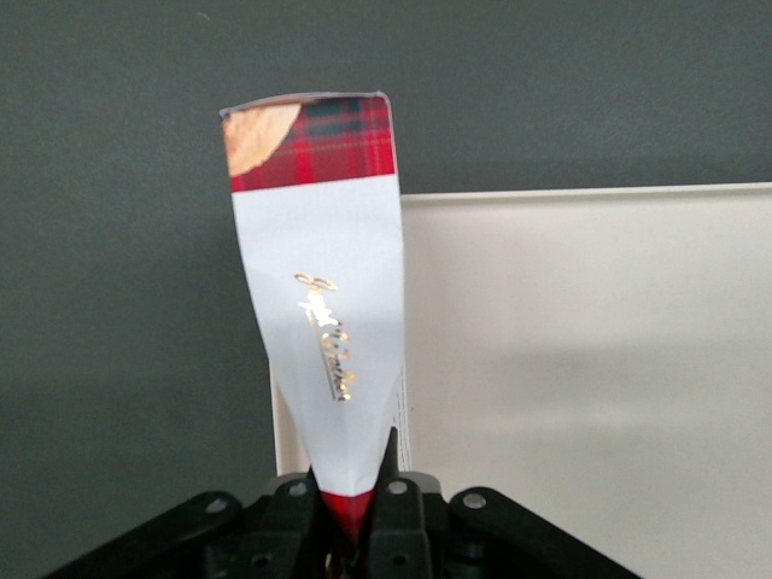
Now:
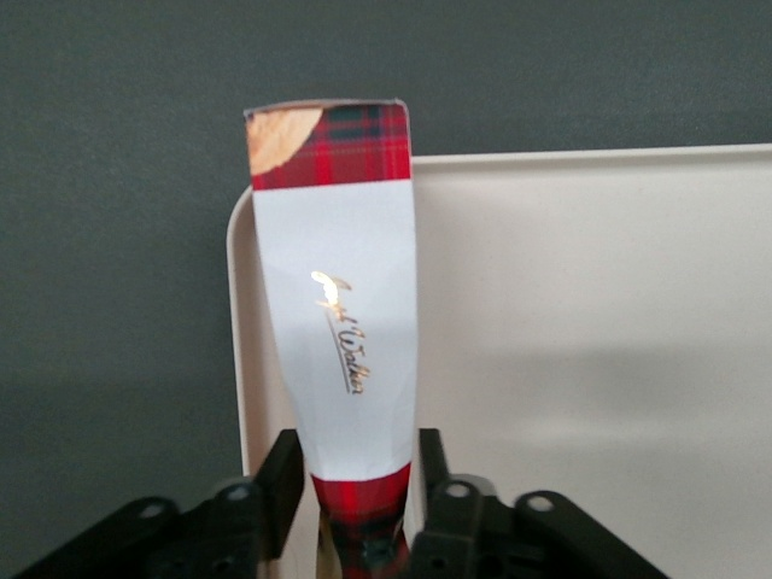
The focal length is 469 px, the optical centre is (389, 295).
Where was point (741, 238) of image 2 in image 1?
[661, 263]
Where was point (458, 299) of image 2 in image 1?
[444, 313]
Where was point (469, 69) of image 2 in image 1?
[452, 131]
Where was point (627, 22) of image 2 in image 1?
[574, 95]
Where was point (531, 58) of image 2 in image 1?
[500, 122]
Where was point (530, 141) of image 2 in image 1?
[499, 188]
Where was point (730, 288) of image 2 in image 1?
[654, 302]
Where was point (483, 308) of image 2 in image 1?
[463, 319]
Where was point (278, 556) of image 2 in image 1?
on the gripper
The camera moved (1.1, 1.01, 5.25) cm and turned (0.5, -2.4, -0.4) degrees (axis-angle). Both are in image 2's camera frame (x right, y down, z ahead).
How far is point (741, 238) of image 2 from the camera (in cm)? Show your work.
Match in image 1: (661, 263)
Lens distortion: small
Without the rotation = (661, 263) rotated by (-0.5, 2.4, 0.4) degrees = (688, 268)
Parallax in x = 688 - 741 = -53 px
Pixels from centre = 688 - 389 = 299 px
Depth = (focal length * move right - pixels from centre * move ahead) / parallax = (469 * 1.1 - 299 * 5.25) / (-53) = (515.9 - 1569.75) / (-53) = -1053.85 / (-53) = 19.9 cm
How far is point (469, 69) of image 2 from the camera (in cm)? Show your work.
Match in image 1: (452, 131)
Lens distortion: small
Without the rotation = (452, 131) rotated by (-0.5, 2.4, 0.4) degrees = (473, 135)
Parallax in y = 135 - 69 = 66 px
Pixels from centre = 135 - 295 = -160 px
Depth = (focal length * move down - pixels from centre * move ahead) / parallax = (469 * 1.01 - (-160) * 5.25) / 66 = (473.69 - (-840)) / 66 = 1313.69 / 66 = 19.9 cm
